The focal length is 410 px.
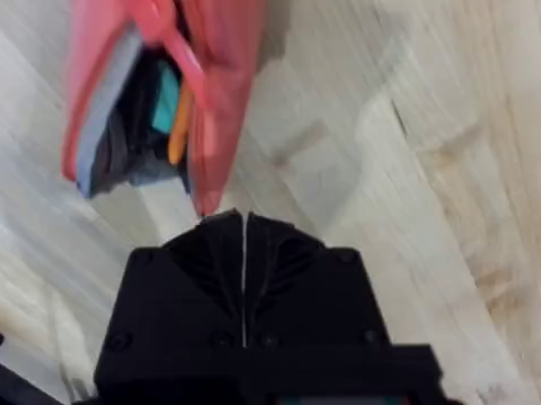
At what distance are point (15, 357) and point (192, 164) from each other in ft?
1.129

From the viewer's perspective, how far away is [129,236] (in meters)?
0.327

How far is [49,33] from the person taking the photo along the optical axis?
236 millimetres

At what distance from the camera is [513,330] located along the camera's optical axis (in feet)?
1.376

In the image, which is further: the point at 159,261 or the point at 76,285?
the point at 76,285

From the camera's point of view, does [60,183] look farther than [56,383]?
No

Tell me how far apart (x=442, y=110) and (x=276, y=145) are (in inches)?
4.41

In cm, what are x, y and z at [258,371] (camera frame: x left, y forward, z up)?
(0.3, 10.7, -4.4)

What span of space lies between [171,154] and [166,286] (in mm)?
102

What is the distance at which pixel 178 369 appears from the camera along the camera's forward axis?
111 millimetres

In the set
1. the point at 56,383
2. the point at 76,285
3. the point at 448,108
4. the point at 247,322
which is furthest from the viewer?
the point at 56,383

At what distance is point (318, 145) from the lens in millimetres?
290

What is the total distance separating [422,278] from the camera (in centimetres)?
37.2

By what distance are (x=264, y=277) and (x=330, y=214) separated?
0.170m

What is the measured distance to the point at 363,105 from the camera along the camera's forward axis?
27.6cm

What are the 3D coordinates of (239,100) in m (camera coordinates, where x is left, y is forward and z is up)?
(0.015, 0.190, 0.047)

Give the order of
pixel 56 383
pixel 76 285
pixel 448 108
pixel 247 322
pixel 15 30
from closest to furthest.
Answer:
pixel 247 322 < pixel 15 30 < pixel 448 108 < pixel 76 285 < pixel 56 383

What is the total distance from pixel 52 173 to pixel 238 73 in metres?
0.185

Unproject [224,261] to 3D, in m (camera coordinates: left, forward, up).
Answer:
(0.019, 0.170, -0.024)

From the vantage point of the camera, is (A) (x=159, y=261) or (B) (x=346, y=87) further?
(B) (x=346, y=87)

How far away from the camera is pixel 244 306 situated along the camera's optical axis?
0.152 meters

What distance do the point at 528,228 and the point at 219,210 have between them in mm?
248

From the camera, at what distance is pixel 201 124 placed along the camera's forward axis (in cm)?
18.8
